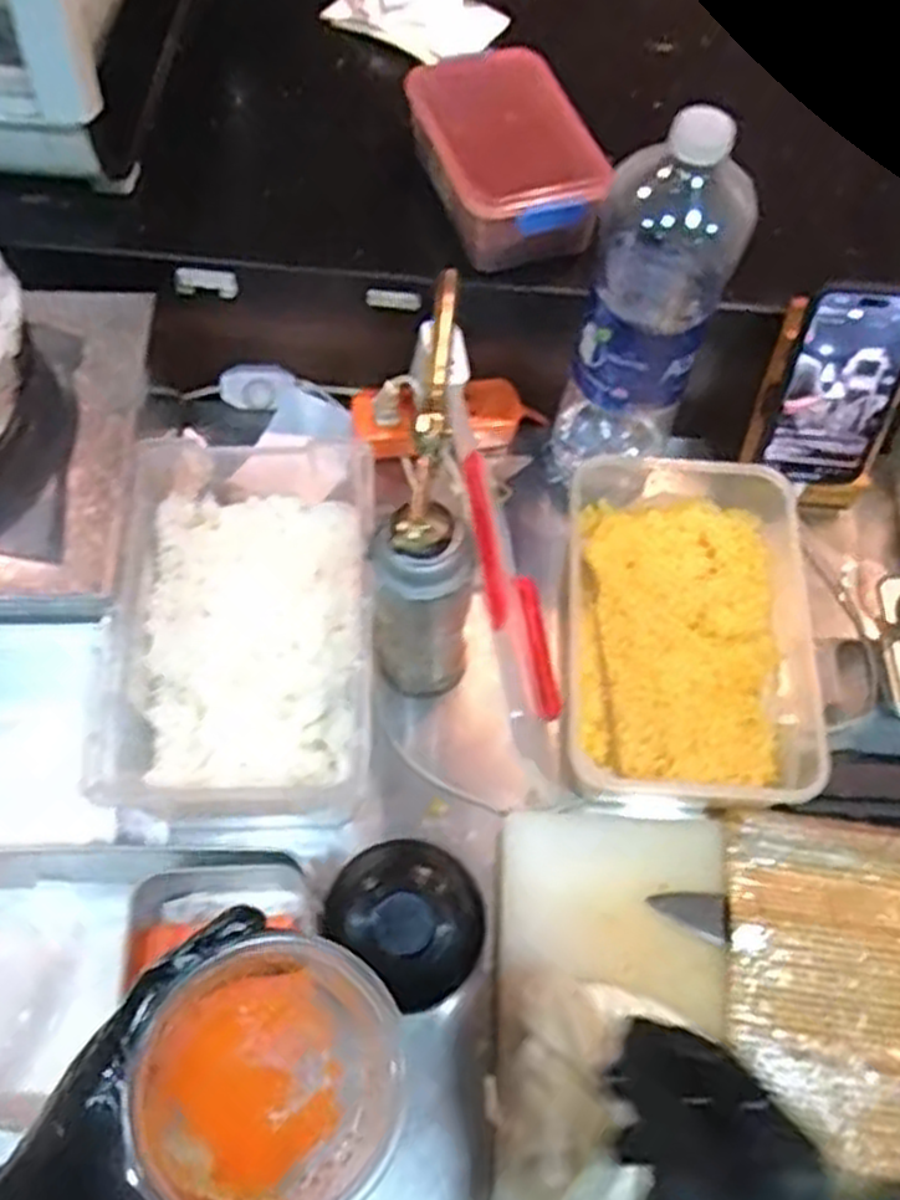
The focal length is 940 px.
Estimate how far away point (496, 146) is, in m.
0.64
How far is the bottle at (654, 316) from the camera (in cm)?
64.7
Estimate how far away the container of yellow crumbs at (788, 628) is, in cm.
68.6
